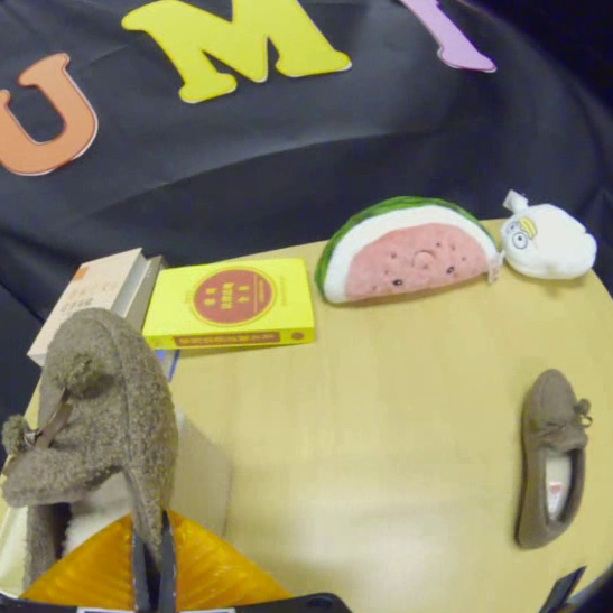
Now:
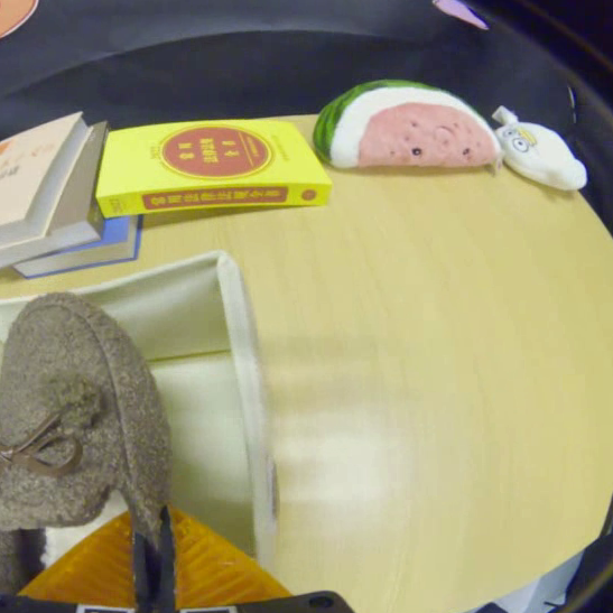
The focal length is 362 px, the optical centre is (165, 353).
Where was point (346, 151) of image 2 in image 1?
[336, 289]
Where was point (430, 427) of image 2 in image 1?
[342, 524]
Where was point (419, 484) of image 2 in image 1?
[322, 564]
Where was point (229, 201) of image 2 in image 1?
[236, 342]
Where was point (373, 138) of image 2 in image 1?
[356, 276]
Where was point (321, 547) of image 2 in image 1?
hidden
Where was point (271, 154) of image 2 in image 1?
[274, 298]
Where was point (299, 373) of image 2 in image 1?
[252, 476]
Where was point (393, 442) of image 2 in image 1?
[308, 530]
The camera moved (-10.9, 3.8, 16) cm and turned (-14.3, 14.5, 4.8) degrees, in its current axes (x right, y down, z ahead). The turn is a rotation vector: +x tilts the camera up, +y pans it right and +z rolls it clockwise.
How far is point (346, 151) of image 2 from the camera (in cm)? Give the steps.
Same point in image 1: (336, 289)
Lens distortion: too large to triangulate
Estimated depth: about 34.1 cm
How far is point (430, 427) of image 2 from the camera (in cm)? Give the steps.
Same point in image 1: (342, 524)
Lens distortion: too large to triangulate
Estimated depth: about 23.8 cm
